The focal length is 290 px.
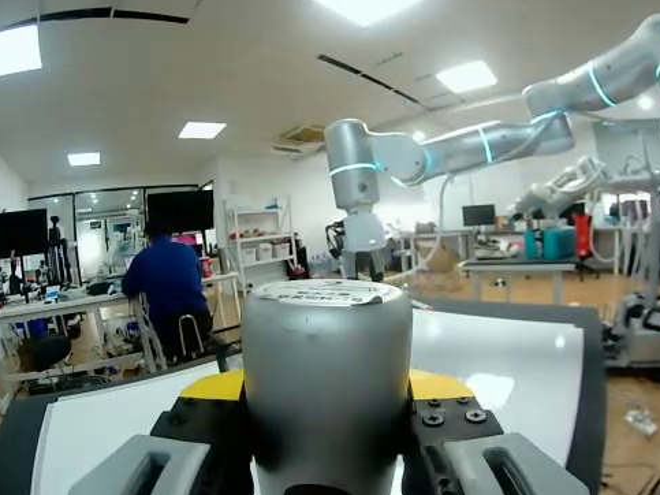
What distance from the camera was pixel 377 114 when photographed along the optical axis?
3.885 meters

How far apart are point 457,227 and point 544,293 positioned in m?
2.546

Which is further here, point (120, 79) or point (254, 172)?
point (254, 172)

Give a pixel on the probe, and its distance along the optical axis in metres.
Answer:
[325,404], 0.066 metres

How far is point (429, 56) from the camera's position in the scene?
2.324 m

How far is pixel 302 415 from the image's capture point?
2.64 inches

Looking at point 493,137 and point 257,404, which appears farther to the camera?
point 493,137

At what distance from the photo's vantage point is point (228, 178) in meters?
4.977

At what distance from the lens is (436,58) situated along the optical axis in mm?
2334

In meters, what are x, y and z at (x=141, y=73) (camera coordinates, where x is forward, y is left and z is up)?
(1.927, 1.784, 1.649)

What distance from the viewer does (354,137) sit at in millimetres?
565

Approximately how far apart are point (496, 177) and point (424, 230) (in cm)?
179.6

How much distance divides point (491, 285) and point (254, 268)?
397.5 centimetres

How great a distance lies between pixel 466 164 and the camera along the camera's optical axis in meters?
0.578

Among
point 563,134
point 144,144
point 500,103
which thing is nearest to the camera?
point 563,134

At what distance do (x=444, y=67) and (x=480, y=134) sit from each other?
2757 millimetres

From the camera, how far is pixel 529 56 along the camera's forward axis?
6.534 ft

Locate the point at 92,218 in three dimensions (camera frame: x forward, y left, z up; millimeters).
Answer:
(4269, 4698, 588)
